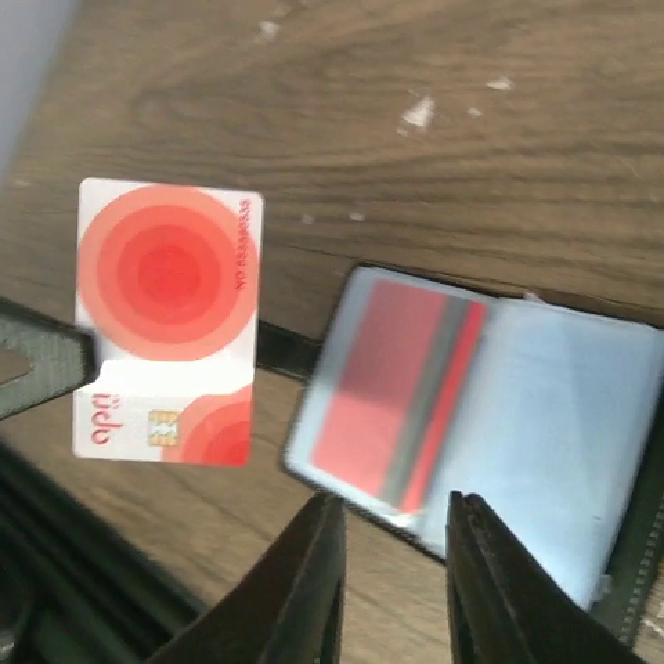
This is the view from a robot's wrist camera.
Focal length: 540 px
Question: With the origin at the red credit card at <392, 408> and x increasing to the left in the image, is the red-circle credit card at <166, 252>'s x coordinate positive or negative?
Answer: positive

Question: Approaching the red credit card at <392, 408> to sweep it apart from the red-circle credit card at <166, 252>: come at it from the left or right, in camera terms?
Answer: left

